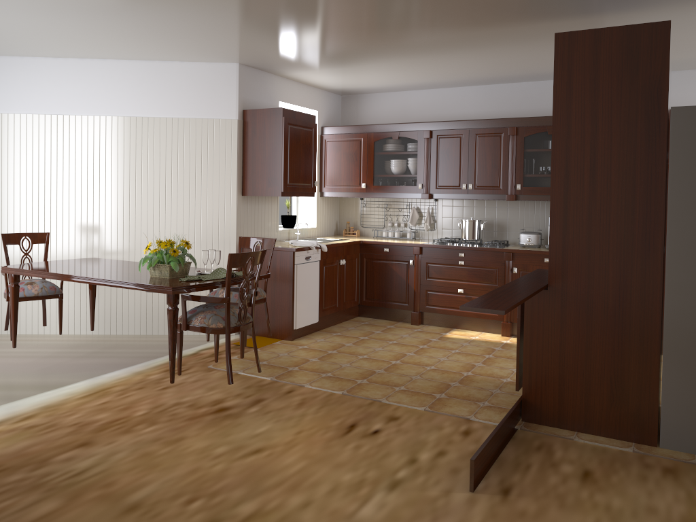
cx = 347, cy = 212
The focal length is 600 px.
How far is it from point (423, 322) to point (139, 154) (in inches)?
123

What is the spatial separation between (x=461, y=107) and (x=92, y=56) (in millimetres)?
3610

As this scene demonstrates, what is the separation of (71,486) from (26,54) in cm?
395

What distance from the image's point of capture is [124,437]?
10.3 feet

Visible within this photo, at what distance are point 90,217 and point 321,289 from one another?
217cm

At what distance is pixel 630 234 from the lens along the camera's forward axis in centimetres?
315

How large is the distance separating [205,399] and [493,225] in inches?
141

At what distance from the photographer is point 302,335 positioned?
539 cm

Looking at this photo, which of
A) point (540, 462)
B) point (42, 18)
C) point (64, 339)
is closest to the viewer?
point (540, 462)

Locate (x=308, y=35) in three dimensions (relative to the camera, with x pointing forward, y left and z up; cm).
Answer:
(440, 29, 130)

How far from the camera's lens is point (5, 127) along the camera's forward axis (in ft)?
17.3

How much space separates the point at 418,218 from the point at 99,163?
10.7 ft

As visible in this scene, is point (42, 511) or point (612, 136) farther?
point (612, 136)

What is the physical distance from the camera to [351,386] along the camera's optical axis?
4008 mm

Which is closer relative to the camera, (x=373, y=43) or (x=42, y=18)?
(x=42, y=18)

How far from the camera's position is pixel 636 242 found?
3133mm

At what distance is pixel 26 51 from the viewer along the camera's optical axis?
16.7 feet

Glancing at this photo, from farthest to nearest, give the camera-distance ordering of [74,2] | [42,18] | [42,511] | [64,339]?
[64,339] > [42,18] > [74,2] > [42,511]

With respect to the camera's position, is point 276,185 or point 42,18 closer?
point 42,18

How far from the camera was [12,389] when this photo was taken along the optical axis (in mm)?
3859

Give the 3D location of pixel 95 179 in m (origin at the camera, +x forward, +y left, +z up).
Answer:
(5.33, 2.24, 0.29)

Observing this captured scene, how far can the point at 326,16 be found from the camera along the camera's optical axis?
3.94m

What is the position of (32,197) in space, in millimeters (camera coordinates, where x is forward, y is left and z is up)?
(5302, 2780, 137)
